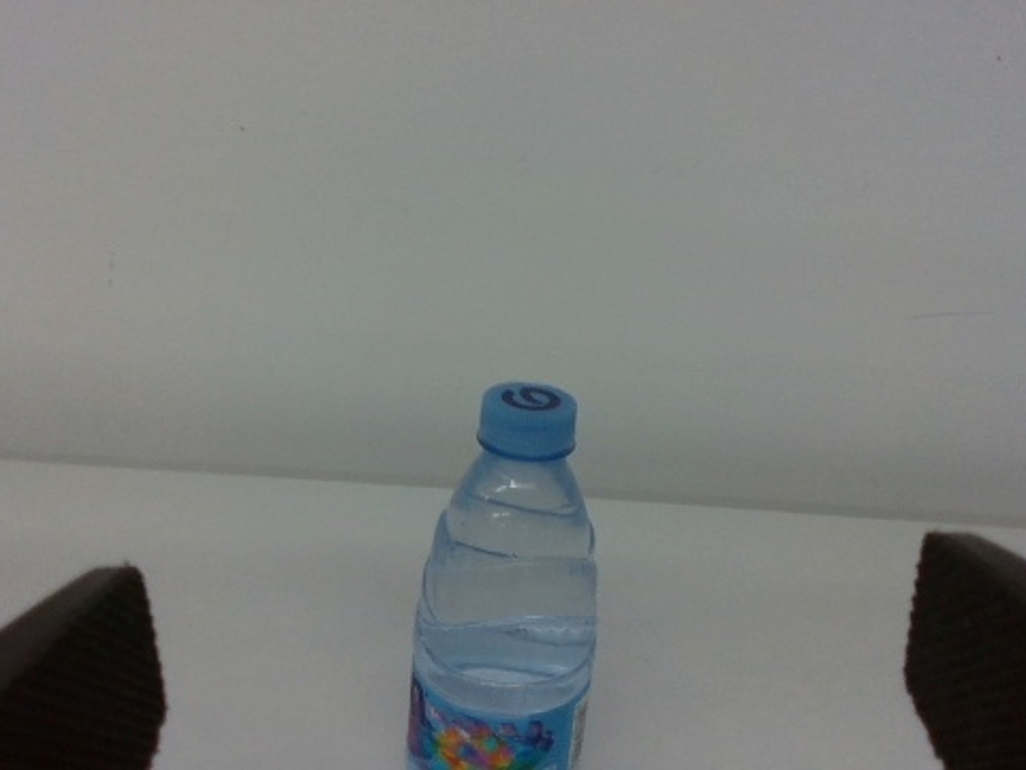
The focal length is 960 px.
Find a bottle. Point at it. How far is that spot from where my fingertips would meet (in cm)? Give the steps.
Where the fingertips would meet: pixel (545, 650), depth ≈ 11.9 cm
Bottle: pixel (507, 591), depth ≈ 34.9 cm
Ahead = object depth - fingertip depth = 34.9 - 11.9 = 23.0 cm
Right of the fingertips ≈ 0.1 cm
Down from the fingertips ≈ 4.1 cm
Straight-line distance = √(ahead² + right² + down²) = √(23.0² + 0.1² + 4.1²) = 23.4 cm
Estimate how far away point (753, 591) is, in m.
0.540
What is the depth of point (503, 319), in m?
0.633
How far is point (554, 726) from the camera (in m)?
0.368
